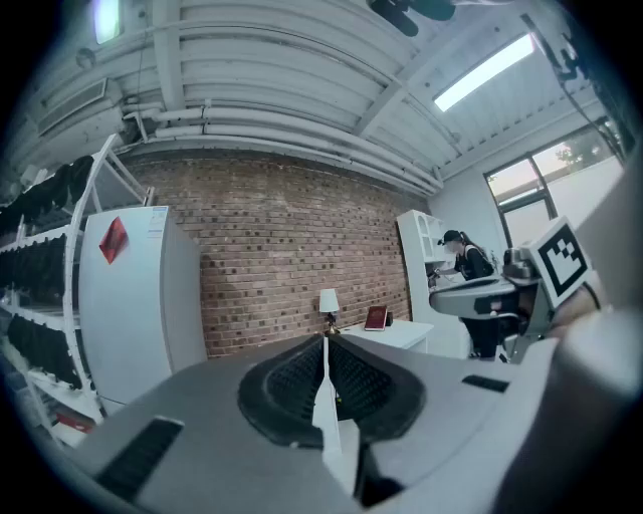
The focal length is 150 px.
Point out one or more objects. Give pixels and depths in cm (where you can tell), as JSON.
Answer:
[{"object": "person", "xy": [463, 264]}, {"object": "desk", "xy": [397, 330], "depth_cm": 100.5}]

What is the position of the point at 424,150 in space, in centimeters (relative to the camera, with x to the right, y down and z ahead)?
(150.0, -157.7, 170.4)

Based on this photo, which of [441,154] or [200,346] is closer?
[200,346]

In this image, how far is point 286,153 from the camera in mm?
1385

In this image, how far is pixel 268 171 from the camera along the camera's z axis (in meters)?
1.283

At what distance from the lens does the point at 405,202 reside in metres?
2.097

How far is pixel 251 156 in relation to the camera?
4.066 feet

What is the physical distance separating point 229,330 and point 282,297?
46.6cm

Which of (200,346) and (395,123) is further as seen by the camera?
(395,123)

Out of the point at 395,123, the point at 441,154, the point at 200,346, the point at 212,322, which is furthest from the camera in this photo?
the point at 441,154

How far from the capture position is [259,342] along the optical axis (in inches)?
39.01

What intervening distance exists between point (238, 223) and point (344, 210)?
3.355 feet

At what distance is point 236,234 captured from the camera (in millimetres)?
1077

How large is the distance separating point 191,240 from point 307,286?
0.893 m

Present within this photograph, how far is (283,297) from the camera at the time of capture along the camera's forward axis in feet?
3.726

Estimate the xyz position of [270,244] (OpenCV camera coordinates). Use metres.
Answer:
(-0.414, -0.100, 1.175)

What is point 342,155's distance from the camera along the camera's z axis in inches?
58.61

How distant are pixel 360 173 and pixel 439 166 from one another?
5.323 feet
